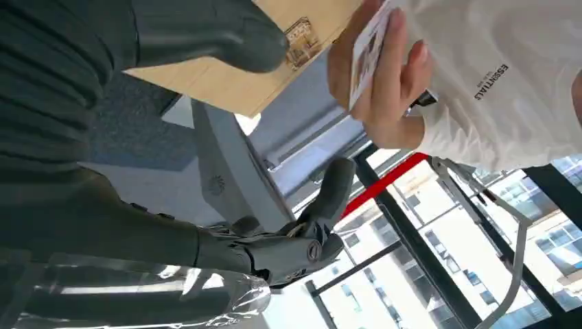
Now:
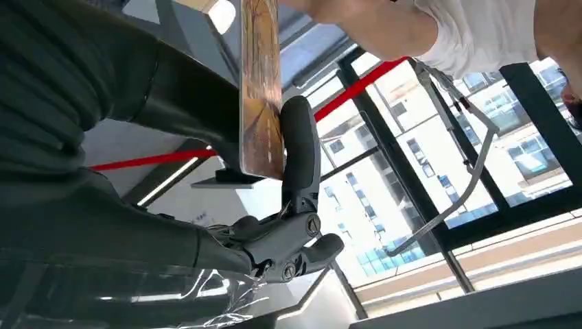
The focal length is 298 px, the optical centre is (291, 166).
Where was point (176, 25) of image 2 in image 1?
[209, 128]
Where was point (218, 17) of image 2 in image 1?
[244, 121]
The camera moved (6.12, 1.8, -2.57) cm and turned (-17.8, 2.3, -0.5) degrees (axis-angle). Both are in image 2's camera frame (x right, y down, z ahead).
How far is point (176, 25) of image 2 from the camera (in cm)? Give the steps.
In image 1: (209, 128)
Lens distortion: small
Without the rotation = (209, 128) rotated by (17.8, -2.3, 0.5) degrees = (188, 25)
Shift in x = 188 - 176 = 12 px
Pixels from centre = 188 - 291 = -103 px
Depth = (focal length * move right - pixels from centre * move ahead) / shift = (298 * 6.12 - (-103) * (-2.57)) / 12 = (1823.76 - 264.71) / 12 = 1559.05 / 12 = 129.9 cm
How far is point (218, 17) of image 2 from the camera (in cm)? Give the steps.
In image 1: (244, 121)
Lens distortion: small
Without the rotation = (244, 121) rotated by (17.8, -2.3, 0.5) degrees = (227, 17)
Shift in x = 227 - 218 = 9 px, too small to triangulate
Estimated depth: about 171.0 cm
